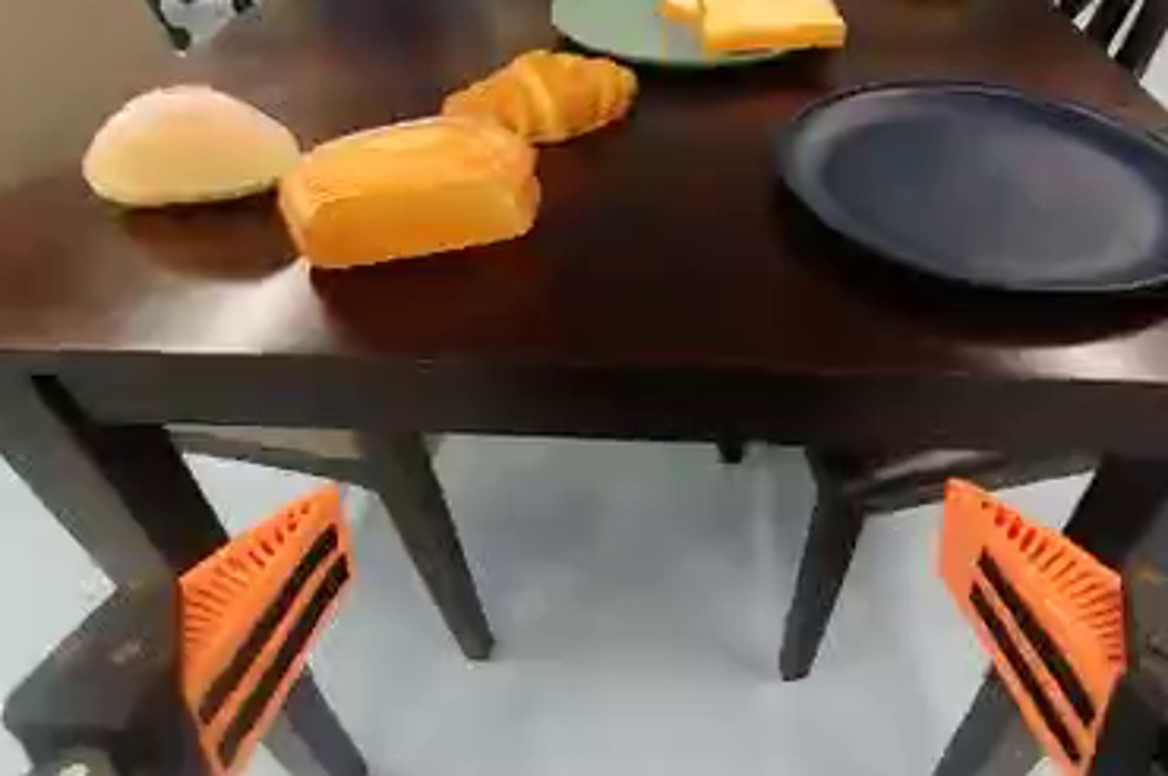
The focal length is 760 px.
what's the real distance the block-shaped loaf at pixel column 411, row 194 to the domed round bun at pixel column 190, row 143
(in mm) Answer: About 147 mm apart.
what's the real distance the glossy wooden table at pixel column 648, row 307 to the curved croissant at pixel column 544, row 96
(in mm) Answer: About 201 mm apart.
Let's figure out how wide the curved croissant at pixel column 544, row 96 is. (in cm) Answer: I'd estimate 6.6 cm.
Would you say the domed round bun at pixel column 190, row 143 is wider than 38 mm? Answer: Yes.
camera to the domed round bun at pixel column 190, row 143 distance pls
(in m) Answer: 0.418 m from the camera.
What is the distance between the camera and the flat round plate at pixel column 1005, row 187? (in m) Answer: About 0.458 m.
